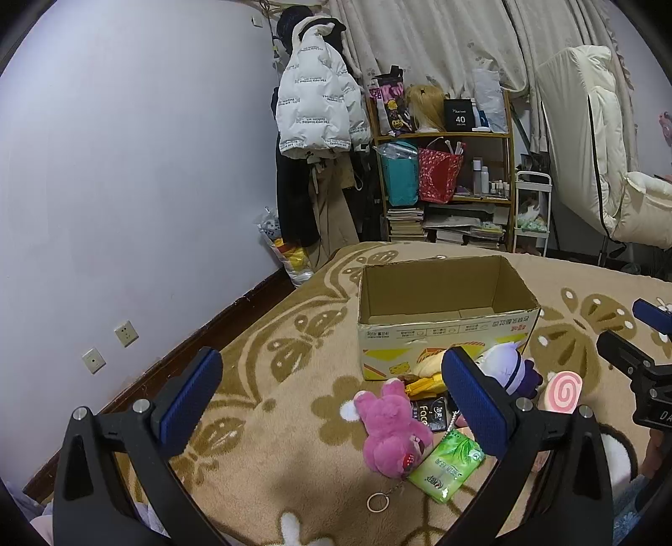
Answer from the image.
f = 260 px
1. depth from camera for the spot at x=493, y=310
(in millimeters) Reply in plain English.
In camera coordinates, the spot at x=493, y=310 has a depth of 407 mm.
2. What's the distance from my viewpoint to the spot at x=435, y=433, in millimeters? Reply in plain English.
The spot at x=435, y=433 is at a depth of 247 mm.
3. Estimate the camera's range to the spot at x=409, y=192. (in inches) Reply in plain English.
From the viewpoint of this photo, the spot at x=409, y=192 is 46.6 in away.
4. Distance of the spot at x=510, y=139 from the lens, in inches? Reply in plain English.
From where the picture was taken, the spot at x=510, y=139 is about 33.4 in away.
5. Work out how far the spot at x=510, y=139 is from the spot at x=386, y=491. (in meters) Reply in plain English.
Between the spot at x=510, y=139 and the spot at x=386, y=491, the distance is 1.301 m.
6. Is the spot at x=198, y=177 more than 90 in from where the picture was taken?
no
